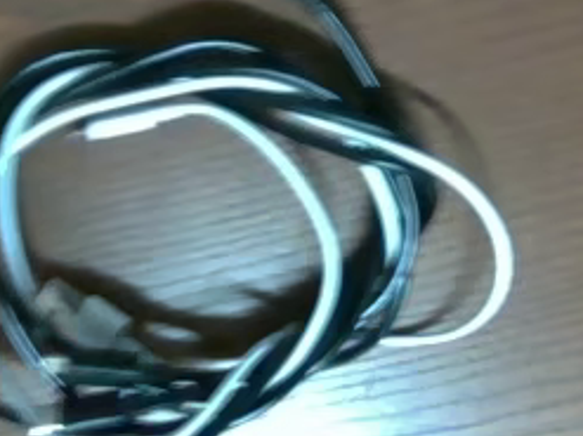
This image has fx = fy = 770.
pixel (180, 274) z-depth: 23.6 cm.
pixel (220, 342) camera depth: 24.3 cm.
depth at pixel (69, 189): 22.7 cm.
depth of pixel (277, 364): 22.8 cm.
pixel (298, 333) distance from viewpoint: 23.1 cm.
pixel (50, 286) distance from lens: 23.3 cm.
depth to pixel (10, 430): 24.4 cm.
